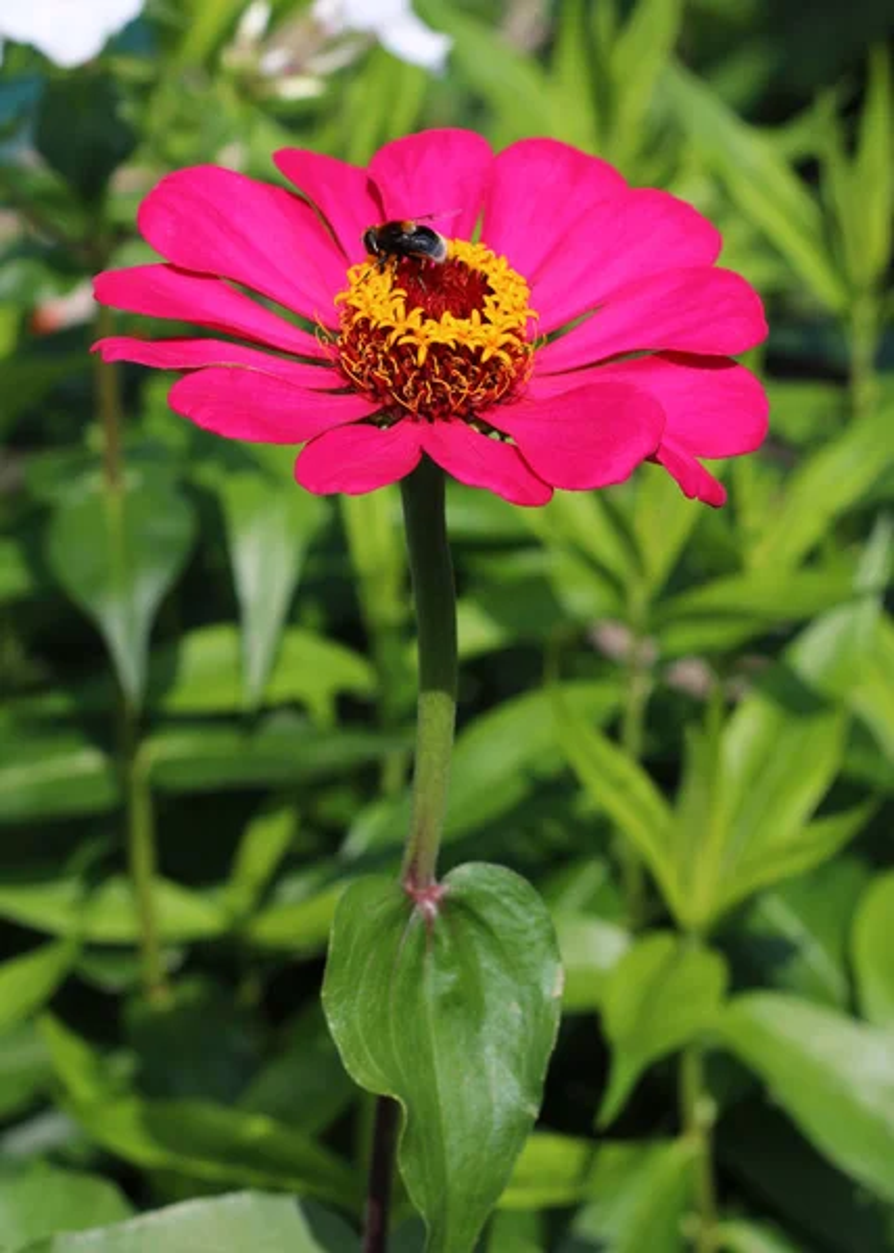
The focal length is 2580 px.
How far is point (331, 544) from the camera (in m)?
0.539
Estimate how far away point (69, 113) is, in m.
0.435
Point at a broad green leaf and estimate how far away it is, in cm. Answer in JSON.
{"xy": [491, 765], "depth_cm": 44.5}
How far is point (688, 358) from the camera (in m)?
0.314
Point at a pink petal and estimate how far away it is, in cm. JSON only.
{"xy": [214, 358], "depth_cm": 30.5}
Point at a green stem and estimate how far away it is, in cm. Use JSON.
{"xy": [431, 669], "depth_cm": 30.2}
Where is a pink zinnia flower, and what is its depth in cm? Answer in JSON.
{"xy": [460, 331], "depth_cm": 31.7}
